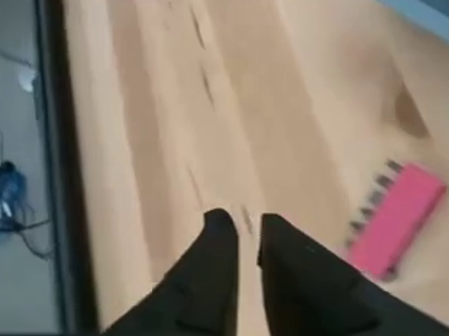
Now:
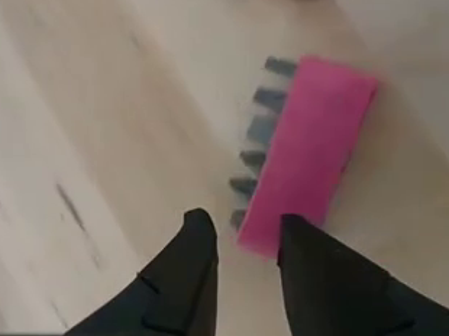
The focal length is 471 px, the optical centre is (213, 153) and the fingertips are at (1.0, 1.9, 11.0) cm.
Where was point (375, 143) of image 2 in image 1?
[440, 219]
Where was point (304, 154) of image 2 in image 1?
[398, 212]
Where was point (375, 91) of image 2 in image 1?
[445, 191]
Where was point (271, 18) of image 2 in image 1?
[397, 141]
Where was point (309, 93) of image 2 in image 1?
[407, 182]
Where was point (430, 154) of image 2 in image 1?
out of view
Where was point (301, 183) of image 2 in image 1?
[392, 232]
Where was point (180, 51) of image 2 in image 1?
[340, 146]
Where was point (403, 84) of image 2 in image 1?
out of view
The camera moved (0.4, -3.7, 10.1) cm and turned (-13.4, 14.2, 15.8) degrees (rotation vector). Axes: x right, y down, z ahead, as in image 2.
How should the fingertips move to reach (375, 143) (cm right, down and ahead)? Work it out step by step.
In image 1: (440, 219)
Lens distortion: small
With the camera's turn undone = (440, 219) rotated by (13.4, -14.2, -15.8) degrees = (305, 64)
Parallax in y = 64 - 143 = -79 px
Pixels from centre = 64 - 153 = -89 px
Depth = (focal length · move down - pixels from centre · move ahead) / parallax = (471 · (-3.7) - (-89) · 10.1) / (-79) = (-1742.7 - (-898.9)) / (-79) = -843.8 / (-79) = 10.7 cm
Right of the camera = (x - centre x) · depth / focal length = (375 - 213) · 10.7 / 471 = 3.7 cm
Down from the camera = (y - centre y) · depth / focal length = (143 - 153) · 10.7 / 471 = -0.2 cm
Offset = (right, down, depth) - fingertips = (3.7, -0.2, 10.7) - (1.0, 1.9, 11.0) = (2.7, -2.1, -0.3) cm
Would closing now pinch that exact spot? no
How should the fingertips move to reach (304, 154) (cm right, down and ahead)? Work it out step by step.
In image 1: (398, 212)
Lens distortion: small
With the camera's turn undone = (398, 212) rotated by (13.4, -14.2, -15.8) degrees = (268, 68)
Parallax in y = 68 - 154 = -86 px
Pixels from centre = 68 - 153 = -85 px
Depth = (focal length · move down - pixels from centre · move ahead) / parallax = (471 · (-3.7) - (-85) · 10.1) / (-86) = (-1742.7 - (-858.5)) / (-86) = -884.2 / (-86) = 10.3 cm
Right of the camera = (x - centre x) · depth / focal length = (304 - 213) · 10.3 / 471 = 2.0 cm
Down from the camera = (y - centre y) · depth / focal length = (154 - 153) · 10.3 / 471 = 0.0 cm
Offset = (right, down, depth) - fingertips = (2.0, 0.0, 10.3) - (1.0, 1.9, 11.0) = (1.0, -1.9, -0.7) cm
Would closing now pinch that exact spot? no
